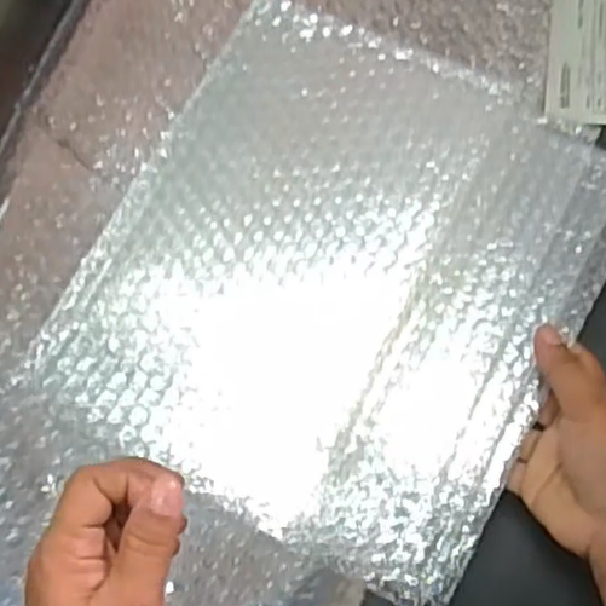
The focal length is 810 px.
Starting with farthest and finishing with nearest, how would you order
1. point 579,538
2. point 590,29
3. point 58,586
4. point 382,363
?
point 590,29, point 382,363, point 579,538, point 58,586

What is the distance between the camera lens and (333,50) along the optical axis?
0.522 m

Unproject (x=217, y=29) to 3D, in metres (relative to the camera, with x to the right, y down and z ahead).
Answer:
(-0.055, -0.178, 0.543)

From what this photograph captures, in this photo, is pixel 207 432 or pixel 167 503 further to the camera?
pixel 207 432

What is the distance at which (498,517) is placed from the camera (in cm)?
52.5

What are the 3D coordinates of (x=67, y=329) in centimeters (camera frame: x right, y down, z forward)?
(-13.8, 1.6, 48.6)

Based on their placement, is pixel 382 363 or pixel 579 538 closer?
pixel 579 538

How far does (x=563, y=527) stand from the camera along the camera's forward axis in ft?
1.338

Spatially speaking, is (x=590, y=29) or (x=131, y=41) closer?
(x=131, y=41)

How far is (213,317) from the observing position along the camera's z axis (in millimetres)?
485

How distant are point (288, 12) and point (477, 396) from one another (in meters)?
0.276

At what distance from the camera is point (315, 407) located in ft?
1.525

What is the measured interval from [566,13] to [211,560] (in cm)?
46.5

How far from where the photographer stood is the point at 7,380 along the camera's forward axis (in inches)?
18.88

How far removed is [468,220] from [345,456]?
160mm

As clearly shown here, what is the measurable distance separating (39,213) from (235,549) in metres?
0.238

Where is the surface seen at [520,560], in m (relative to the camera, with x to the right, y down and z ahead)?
(0.143, 0.170, 0.516)

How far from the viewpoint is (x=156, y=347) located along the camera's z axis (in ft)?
1.580

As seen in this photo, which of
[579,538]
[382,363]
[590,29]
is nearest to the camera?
[579,538]

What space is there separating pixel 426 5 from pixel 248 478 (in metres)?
0.355

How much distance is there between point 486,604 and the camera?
20.28 inches

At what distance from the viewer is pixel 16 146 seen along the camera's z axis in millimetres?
502

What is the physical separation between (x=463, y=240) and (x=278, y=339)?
126mm
